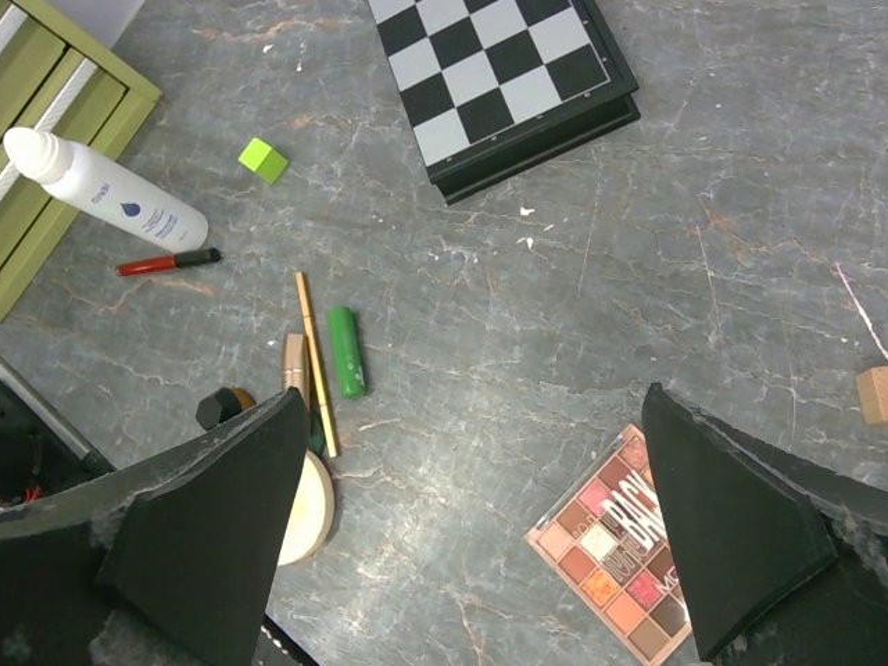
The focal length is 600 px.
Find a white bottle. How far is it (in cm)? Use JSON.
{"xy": [77, 174], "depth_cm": 41.1}
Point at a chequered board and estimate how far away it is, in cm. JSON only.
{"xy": [493, 58], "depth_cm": 44.2}
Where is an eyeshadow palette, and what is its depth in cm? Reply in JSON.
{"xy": [598, 537], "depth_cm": 37.4}
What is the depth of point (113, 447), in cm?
50.2
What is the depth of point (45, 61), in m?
0.495
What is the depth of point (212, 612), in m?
0.097
